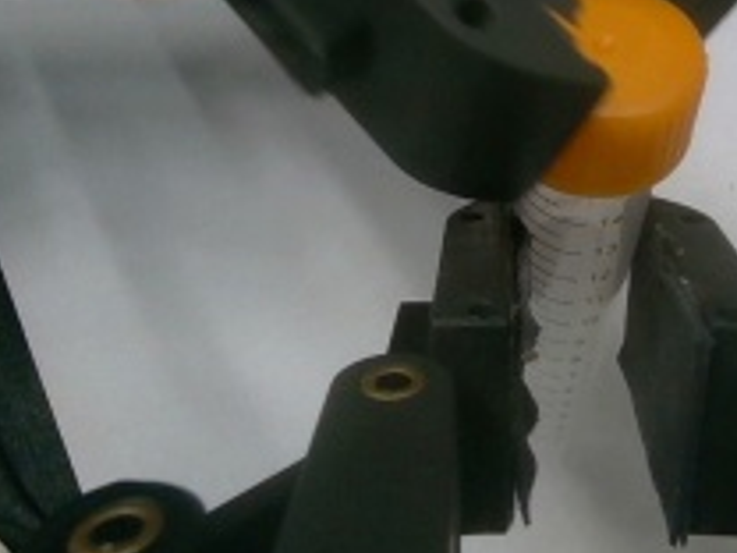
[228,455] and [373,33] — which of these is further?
[228,455]

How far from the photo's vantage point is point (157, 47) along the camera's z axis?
322 millimetres

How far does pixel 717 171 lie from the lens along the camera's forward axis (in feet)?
0.823

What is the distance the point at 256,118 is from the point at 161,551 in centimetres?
24.8

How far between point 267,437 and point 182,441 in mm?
24

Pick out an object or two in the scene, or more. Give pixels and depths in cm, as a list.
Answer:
- tube (582, 281): 8.8 cm

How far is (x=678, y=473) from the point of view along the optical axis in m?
0.078

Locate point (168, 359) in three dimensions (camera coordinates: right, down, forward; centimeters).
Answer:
(-5.8, 2.4, 24.7)

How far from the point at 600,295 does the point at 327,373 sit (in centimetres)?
15.1

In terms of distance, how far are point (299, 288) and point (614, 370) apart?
0.333 ft

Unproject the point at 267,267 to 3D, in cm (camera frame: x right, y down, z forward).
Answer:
(-3.1, -0.3, 25.9)

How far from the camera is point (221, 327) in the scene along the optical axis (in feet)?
0.818

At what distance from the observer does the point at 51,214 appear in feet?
0.931

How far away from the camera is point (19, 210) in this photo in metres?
0.287

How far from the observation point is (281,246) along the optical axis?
262 millimetres

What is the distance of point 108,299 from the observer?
0.859ft

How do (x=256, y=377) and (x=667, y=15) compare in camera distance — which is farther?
(x=256, y=377)

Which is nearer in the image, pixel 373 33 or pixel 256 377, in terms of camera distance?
pixel 373 33
